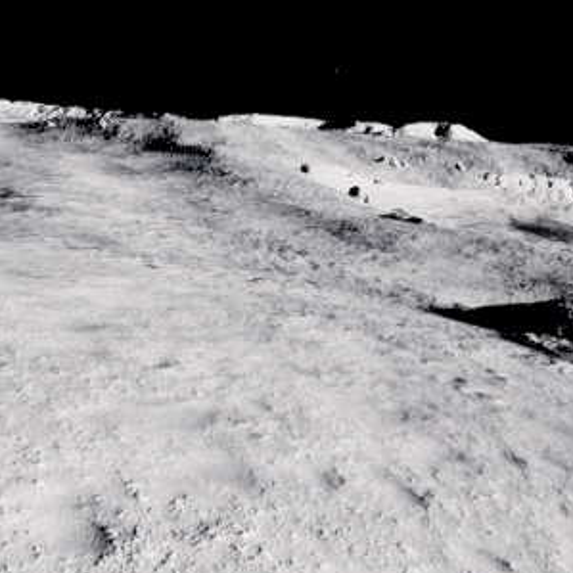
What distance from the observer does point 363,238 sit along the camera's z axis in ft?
227

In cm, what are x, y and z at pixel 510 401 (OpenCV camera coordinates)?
(504, 272, 1440)

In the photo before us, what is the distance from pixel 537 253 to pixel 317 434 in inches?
2657

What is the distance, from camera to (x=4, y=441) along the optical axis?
5831mm

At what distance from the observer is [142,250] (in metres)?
30.6

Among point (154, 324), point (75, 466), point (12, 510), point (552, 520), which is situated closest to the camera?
point (12, 510)

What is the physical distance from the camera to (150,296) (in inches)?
635

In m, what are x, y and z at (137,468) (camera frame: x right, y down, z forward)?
(-1.57, 1.92, 6.10)

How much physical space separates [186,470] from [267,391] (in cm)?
383

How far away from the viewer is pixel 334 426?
928 centimetres

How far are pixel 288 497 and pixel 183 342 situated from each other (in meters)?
6.02

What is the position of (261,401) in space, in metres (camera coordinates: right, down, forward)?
(-0.41, 1.84, 9.53)

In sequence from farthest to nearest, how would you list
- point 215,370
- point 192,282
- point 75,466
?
point 192,282
point 215,370
point 75,466

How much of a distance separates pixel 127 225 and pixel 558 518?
131 ft

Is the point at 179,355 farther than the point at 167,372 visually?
Yes

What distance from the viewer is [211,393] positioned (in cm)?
925

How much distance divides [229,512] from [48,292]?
905 cm

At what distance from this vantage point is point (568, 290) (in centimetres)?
5227

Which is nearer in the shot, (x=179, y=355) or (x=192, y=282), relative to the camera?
(x=179, y=355)

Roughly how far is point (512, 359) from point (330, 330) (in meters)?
7.32

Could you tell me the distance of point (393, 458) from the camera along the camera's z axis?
856 centimetres

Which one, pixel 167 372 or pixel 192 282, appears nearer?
pixel 167 372

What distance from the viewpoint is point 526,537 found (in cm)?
711
